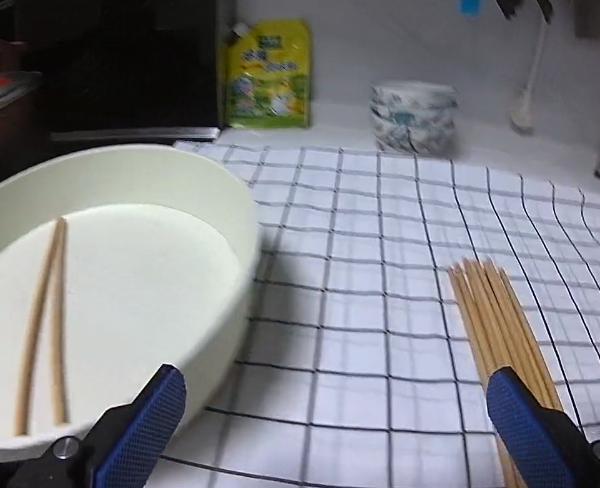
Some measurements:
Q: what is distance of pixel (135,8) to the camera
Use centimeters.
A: 45.2 centimeters
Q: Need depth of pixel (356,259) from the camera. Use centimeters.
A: 32.6 centimeters
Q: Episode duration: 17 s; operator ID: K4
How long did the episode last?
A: 17 seconds
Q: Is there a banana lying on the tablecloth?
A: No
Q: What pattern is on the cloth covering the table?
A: A dark grid on white
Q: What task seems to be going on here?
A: The gripper seems to be moving chopsticks between the tablecloth and the large round container.
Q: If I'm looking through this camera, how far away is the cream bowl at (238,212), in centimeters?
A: 27.1 centimeters
